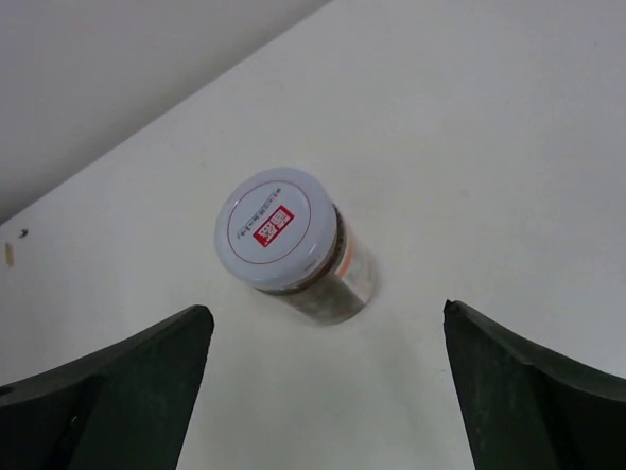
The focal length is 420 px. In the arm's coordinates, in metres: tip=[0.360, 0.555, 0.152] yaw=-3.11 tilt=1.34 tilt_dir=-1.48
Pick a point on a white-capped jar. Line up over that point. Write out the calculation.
White-capped jar: pixel (283, 239)
Spot straight below the gripper: (388, 372)
Gap right in the image ≈ -0.029 m
Gap up in the image ≈ 0.045 m
Image right, in the arm's axes = (cos(yaw), sin(yaw)) = (cos(-3.11), sin(-3.11)) = (-1.000, -0.032)
Image up, in the arm's axes = (-sin(yaw), cos(yaw)) = (0.032, -1.000)
Move = gap right × image right + gap up × image up = -0.029 × (-1.000, -0.032) + 0.045 × (0.032, -1.000) = (0.030, -0.044) m
Goal = tip + move = (0.360, 0.555) + (0.030, -0.044) = (0.390, 0.511) m
Length of the move = √(0.030² + (-0.044)²) = 0.053 m
Lined up to begin with (within 0.02 m)? 0.053 ≥ 0.02, so no
